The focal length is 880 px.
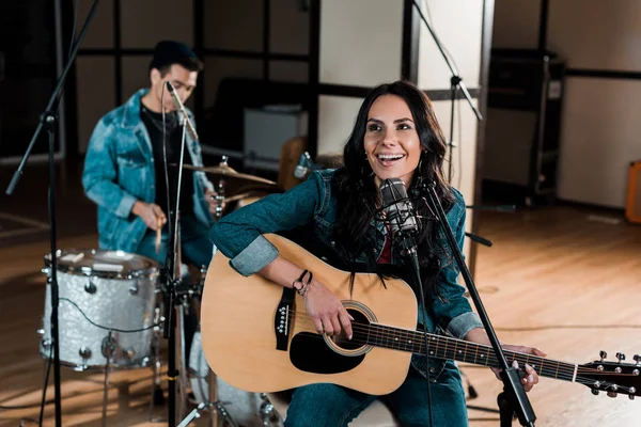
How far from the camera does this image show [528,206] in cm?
749

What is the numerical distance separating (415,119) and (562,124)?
5.62 m

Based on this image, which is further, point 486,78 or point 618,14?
point 618,14

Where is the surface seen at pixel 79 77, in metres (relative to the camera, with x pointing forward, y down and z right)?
(9.30, -1.45, -2.56)

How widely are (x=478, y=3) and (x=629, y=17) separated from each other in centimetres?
301

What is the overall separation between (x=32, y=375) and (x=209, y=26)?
6.66 m

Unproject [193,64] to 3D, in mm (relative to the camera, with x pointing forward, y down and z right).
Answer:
(3535, -602, -511)

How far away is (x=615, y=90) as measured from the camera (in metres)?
7.25

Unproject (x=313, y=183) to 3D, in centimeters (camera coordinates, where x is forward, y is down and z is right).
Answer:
(240, -8, -2)

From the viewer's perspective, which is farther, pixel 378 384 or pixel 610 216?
pixel 610 216

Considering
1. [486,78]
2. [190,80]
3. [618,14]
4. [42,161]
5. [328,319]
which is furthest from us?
[42,161]

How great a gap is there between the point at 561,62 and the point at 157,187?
4.77 metres

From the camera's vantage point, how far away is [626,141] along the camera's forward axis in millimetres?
7246

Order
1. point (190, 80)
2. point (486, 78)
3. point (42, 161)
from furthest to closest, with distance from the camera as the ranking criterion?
1. point (42, 161)
2. point (486, 78)
3. point (190, 80)

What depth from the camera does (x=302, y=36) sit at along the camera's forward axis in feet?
29.2

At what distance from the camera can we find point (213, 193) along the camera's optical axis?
3422mm

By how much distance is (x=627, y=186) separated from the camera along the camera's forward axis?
7211 millimetres

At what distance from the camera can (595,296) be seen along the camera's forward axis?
5.11m

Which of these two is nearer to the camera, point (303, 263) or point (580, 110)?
point (303, 263)

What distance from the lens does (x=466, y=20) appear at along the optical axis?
4.56m

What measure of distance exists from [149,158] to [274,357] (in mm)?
1565

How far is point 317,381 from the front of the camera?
2.26 m

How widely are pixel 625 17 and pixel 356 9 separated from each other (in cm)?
343
